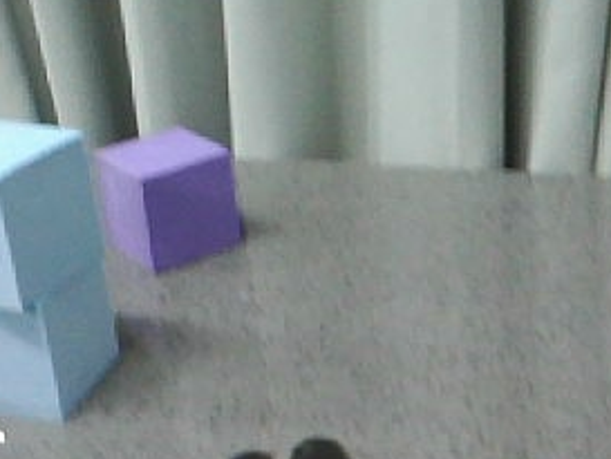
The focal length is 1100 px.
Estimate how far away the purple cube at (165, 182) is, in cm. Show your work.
Physical size ≈ 7.9 cm
Edges: (153, 136), (187, 261)
Size in the image = √((187 - 153)² + (261 - 136)²) = 130 px
Distance = focal length · physical size / size in the image = 1100 · 7.9 / 130 = 66.8 cm
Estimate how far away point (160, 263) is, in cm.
63.1
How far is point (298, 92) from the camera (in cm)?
78.3
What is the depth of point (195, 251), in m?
0.644
